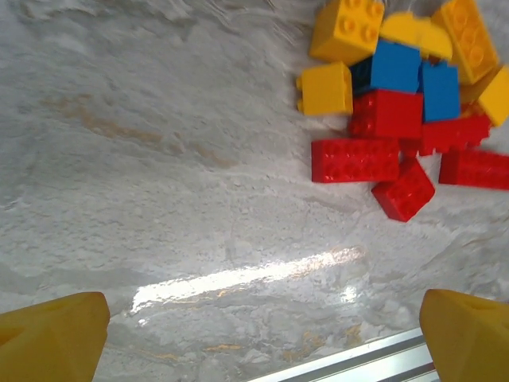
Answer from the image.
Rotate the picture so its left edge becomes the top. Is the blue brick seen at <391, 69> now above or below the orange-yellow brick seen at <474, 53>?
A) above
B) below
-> A
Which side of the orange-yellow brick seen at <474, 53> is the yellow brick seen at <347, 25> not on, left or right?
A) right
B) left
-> A
